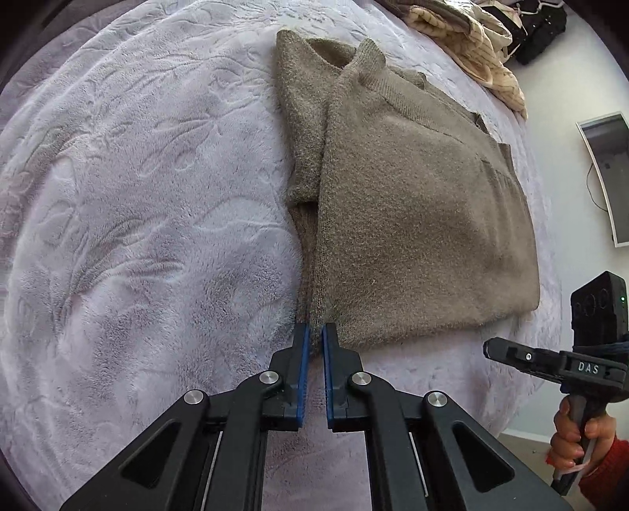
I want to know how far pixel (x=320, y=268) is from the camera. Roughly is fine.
I'd estimate 0.12 metres.

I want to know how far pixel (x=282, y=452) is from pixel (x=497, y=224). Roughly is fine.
Straight line: 0.30 metres.

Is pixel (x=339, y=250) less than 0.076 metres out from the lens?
No.

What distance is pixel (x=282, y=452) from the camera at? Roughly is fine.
Pixel (x=282, y=452) sits about 0.11 metres away.

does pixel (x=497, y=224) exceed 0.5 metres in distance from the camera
No.

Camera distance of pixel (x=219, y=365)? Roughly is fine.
0.11 metres.

